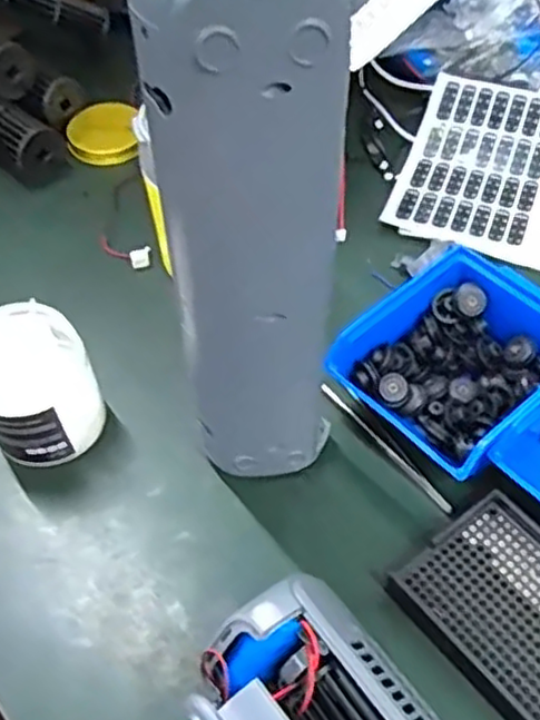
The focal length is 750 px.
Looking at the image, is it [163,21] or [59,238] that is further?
[59,238]

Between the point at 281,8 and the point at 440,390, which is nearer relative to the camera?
the point at 281,8

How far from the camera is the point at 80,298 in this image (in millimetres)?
633

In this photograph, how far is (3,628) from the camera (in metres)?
0.434

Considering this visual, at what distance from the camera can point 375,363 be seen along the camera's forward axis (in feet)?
1.627

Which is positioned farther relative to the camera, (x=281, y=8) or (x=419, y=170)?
(x=419, y=170)

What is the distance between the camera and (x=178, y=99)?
0.924 feet

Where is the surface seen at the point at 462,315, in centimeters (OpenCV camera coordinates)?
(13.3, -3.0, 52.1)

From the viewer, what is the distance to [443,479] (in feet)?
1.561

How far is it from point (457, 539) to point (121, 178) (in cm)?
43.3

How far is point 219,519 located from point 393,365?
15.2 cm

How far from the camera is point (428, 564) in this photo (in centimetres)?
42.8

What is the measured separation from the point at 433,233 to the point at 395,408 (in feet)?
0.618

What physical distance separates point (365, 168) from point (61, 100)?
10.98 inches

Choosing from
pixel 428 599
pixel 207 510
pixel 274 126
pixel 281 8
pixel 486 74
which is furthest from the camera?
pixel 486 74

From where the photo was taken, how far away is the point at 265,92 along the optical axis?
0.892 ft

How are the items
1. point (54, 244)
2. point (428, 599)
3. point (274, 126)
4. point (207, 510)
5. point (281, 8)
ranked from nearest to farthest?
point (281, 8), point (274, 126), point (428, 599), point (207, 510), point (54, 244)

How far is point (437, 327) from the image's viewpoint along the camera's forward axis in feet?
1.703

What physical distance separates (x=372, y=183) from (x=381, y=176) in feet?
0.041

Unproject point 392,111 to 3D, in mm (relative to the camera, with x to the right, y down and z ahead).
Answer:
(114, -228, 720)

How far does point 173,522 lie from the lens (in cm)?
46.7

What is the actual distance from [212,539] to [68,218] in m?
0.334

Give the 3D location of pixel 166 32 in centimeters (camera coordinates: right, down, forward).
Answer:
(-3.4, -10.7, 25.9)
